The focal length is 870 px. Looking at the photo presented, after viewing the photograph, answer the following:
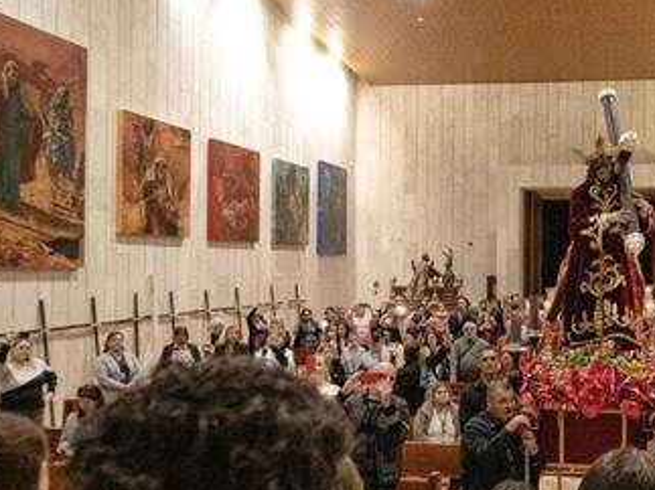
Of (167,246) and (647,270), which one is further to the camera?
(647,270)

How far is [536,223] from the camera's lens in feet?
72.9

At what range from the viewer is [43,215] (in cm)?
1063

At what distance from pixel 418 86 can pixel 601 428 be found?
53.3 feet

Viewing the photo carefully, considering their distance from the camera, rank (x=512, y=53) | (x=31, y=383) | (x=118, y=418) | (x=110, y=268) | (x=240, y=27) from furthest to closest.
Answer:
(x=512, y=53) → (x=240, y=27) → (x=110, y=268) → (x=31, y=383) → (x=118, y=418)

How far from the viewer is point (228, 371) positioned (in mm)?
1049

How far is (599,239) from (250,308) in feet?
25.1

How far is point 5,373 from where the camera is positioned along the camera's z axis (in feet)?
31.6

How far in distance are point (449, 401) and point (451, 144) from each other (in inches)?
610

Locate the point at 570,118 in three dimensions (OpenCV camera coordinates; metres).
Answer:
(6.20, -3.25, 21.44)

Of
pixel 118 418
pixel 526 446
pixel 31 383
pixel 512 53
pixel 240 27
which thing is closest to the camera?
pixel 118 418

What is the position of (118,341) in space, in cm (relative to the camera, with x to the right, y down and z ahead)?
(-220, 107, 1033)

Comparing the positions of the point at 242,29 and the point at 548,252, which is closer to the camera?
the point at 242,29

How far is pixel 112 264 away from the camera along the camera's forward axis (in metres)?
12.1

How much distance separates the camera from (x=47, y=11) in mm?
10930

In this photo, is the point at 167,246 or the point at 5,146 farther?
the point at 167,246

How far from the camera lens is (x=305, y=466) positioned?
0.99 m

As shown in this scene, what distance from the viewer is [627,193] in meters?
9.54

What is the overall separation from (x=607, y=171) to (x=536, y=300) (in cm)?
337

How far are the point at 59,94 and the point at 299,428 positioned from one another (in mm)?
10497

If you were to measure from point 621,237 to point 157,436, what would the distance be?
9.22 m

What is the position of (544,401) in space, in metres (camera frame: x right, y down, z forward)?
(2.01, 1.46, 7.82)

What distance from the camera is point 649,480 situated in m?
1.94
